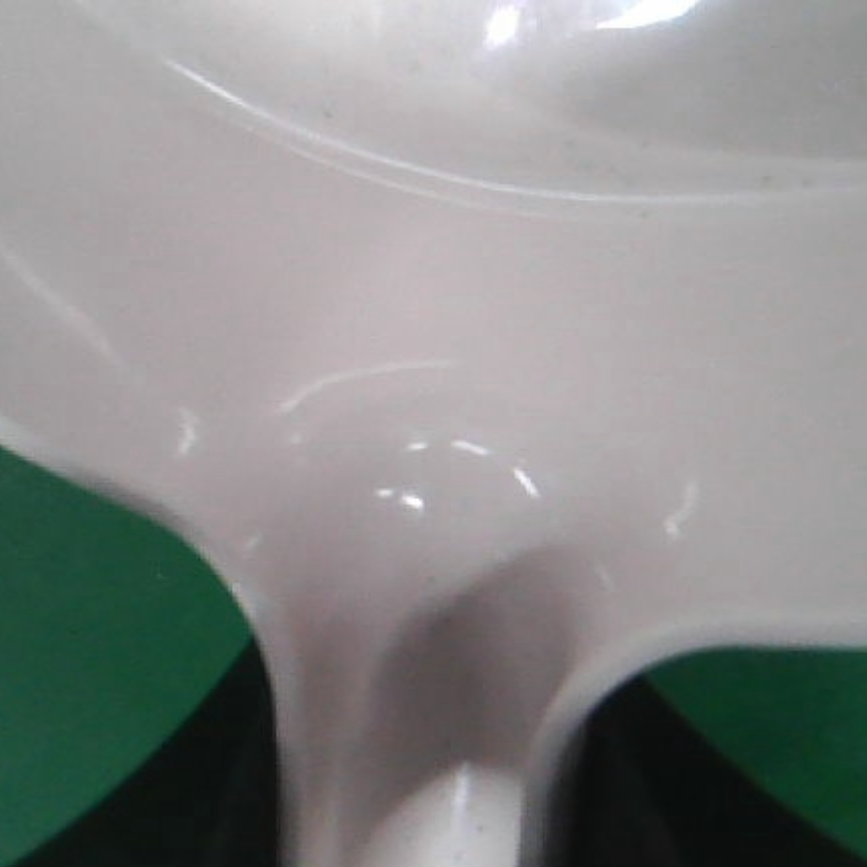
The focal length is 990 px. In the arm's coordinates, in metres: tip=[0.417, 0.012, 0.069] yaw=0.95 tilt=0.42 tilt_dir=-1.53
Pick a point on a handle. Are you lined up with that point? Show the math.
Handle: pixel (413, 843)
Going straight down, the gripper lands at: (423, 684)
Error right in the image ≈ 0.005 m
Error up in the image ≈ -0.002 m
Image right, in the arm's axes = (cos(yaw), sin(yaw)) = (cos(0.95), sin(0.95)) = (0.582, 0.813)
Image up, in the arm's axes = (-sin(yaw), cos(yaw)) = (-0.813, 0.582)
Move = error right × image right + error up × image up = 0.005 × (0.582, 0.813) + (-0.002) × (-0.813, 0.582) = (0.005, 0.003) m
Target = tip + move = (0.417, 0.012) + (0.005, 0.003) = (0.422, 0.015) m
Distance to move = √(0.005² + 0.003²) = 0.006 m
Lined up (within 0.02 m)? 0.006 < 0.02, so yes
